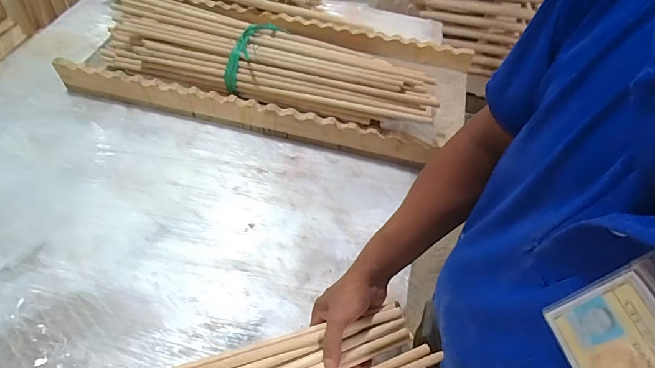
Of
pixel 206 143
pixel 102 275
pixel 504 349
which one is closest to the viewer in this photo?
pixel 504 349

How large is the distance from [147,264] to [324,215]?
11.99 inches

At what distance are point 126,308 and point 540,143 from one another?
591 mm

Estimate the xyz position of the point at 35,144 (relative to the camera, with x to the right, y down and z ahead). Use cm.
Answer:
(-56.8, -7.7, 76.1)

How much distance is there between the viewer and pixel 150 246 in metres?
0.651

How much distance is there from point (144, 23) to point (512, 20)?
1.710 metres

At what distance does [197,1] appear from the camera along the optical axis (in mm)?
990

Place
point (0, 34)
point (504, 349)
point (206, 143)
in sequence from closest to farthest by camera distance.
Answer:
point (504, 349) < point (206, 143) < point (0, 34)

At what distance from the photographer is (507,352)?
0.285m

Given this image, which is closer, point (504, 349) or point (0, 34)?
point (504, 349)

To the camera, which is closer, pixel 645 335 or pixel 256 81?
pixel 645 335

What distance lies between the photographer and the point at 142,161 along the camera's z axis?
2.470 ft

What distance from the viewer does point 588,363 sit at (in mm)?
201

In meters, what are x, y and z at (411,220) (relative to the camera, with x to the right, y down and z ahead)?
(0.107, 0.047, 0.496)

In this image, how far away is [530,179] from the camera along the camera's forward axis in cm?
27.1

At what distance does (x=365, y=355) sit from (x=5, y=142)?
784mm

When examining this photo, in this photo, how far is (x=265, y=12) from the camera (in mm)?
980

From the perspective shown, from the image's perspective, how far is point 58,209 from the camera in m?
0.678

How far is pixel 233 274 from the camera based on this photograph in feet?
2.059

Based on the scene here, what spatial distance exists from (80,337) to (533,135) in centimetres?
62.6

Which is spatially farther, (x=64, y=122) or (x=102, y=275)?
(x=64, y=122)

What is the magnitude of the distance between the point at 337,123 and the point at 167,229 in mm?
366

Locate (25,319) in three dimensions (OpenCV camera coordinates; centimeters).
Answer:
(-43.8, 19.7, 56.7)
